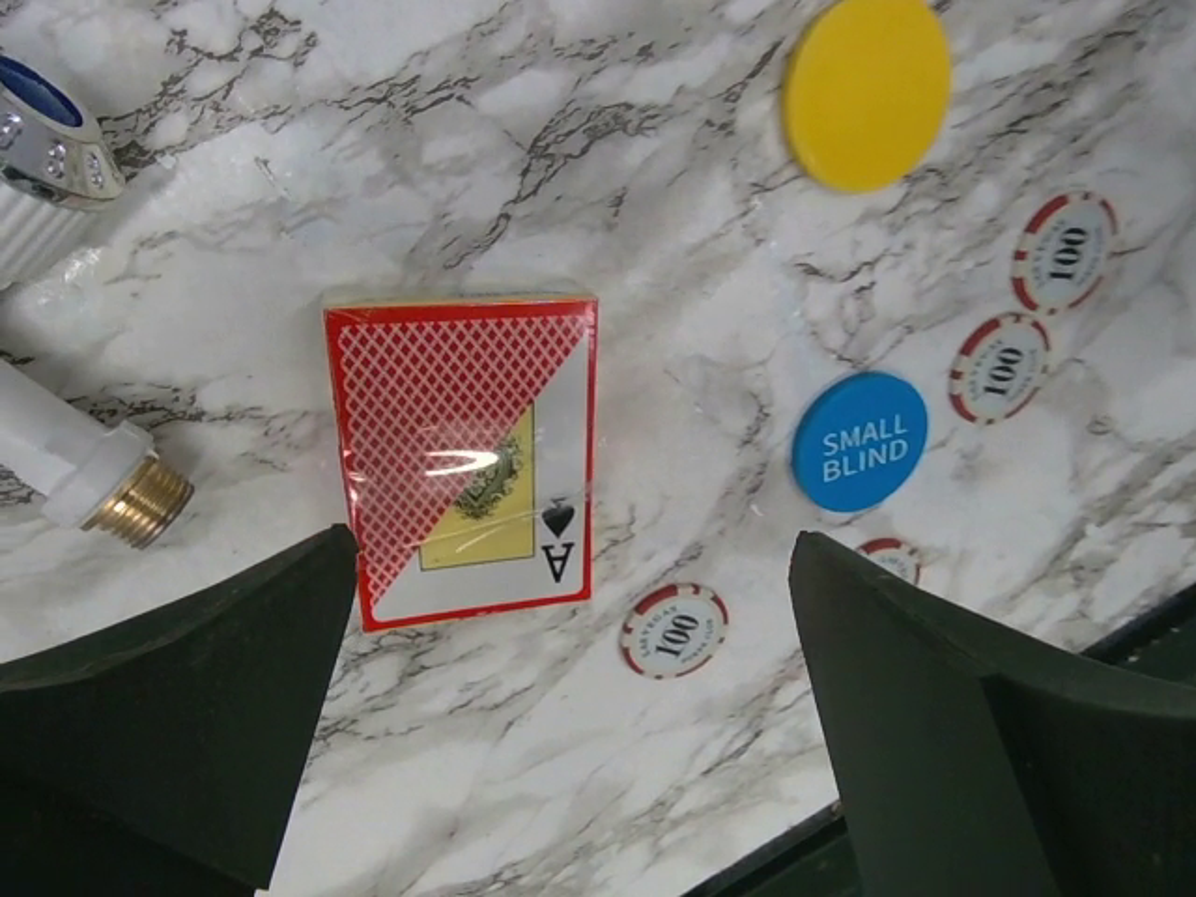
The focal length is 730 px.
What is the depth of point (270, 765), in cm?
11.3
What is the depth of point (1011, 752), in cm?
7.1
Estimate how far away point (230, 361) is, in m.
0.182
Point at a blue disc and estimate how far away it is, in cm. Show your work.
Location: (862, 434)
Edges: (808, 493), (912, 389)
Apparent size = sqrt((912 - 808)^2 + (493 - 389)^2) = 147 px
True size: about 4.9 cm
Distance from the camera = focal length * true size / apparent size = 730 * 4.9 / 147 = 24.3 cm
